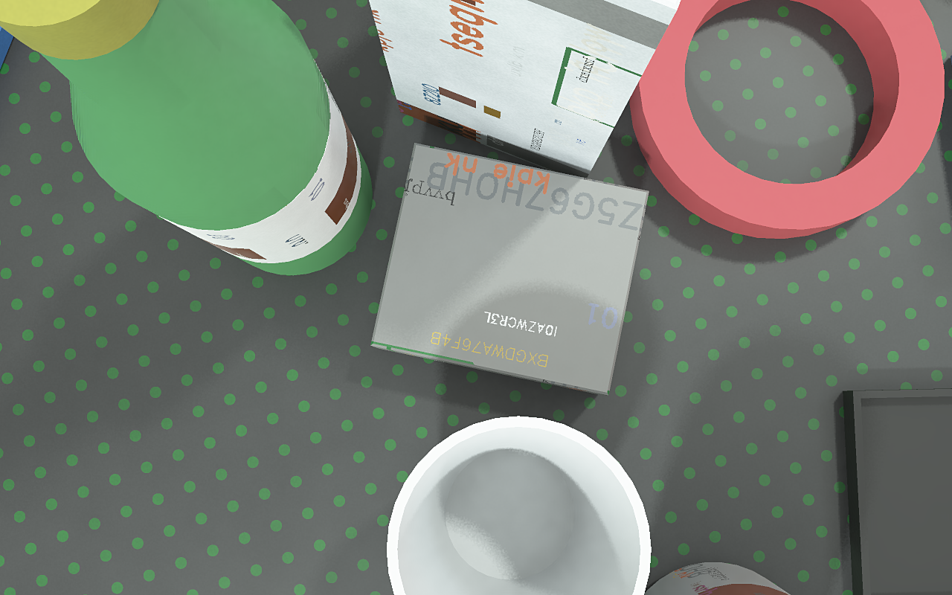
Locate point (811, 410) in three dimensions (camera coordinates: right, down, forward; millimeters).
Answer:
(123, 41, 389)

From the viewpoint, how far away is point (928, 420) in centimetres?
38.6

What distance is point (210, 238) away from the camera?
0.978ft

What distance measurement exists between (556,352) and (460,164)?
0.073 meters

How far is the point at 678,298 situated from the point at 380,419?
119 millimetres

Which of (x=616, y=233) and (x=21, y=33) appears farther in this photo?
(x=616, y=233)

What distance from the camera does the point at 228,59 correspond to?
22.2 centimetres

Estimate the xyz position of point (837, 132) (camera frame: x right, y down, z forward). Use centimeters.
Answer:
(13.5, -6.2, 39.8)

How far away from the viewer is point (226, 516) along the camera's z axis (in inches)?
15.20

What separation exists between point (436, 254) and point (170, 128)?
151mm

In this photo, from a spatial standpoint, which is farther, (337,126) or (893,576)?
(893,576)

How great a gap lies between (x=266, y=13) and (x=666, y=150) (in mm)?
171

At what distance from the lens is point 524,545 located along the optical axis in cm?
38.1

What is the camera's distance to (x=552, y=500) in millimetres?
383

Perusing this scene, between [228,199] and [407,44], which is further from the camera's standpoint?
[407,44]

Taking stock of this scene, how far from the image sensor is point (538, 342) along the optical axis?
1.182 ft

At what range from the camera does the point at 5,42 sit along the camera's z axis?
0.395m
